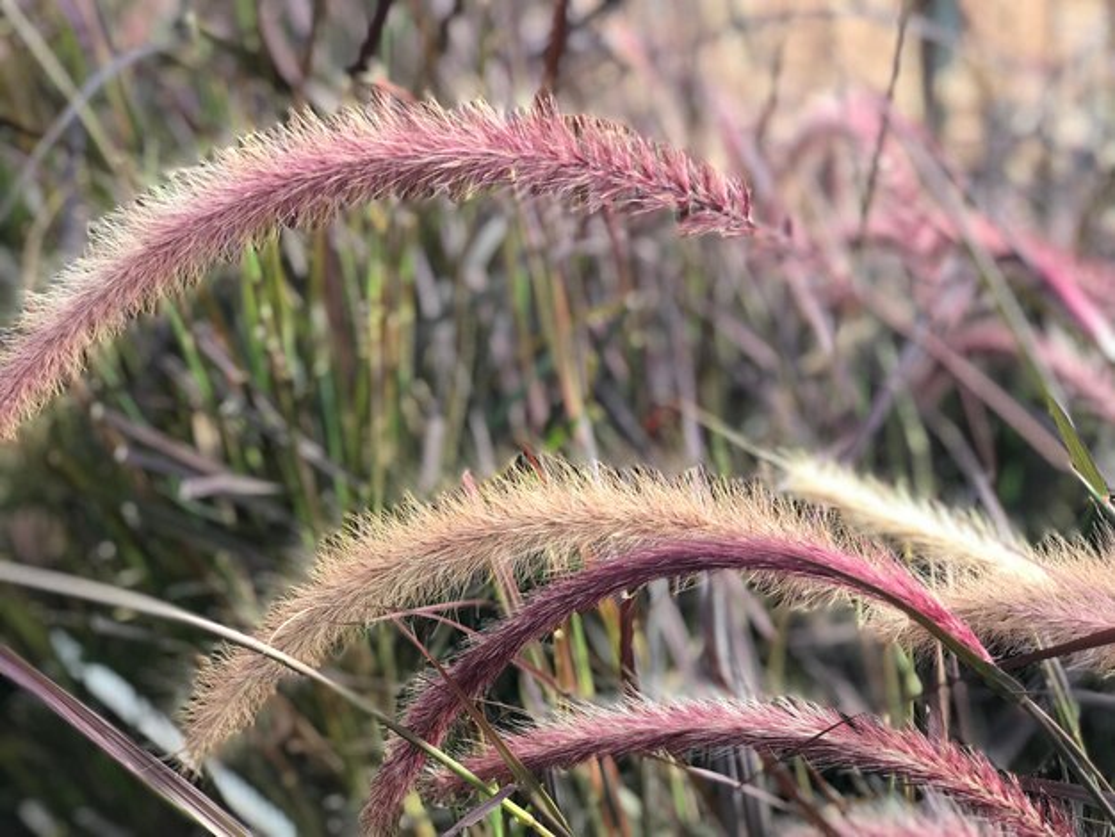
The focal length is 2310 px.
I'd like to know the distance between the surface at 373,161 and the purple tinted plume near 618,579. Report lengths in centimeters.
12.0cm.
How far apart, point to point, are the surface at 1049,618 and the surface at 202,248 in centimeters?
22.0cm.
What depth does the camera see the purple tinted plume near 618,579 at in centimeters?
52.2cm.
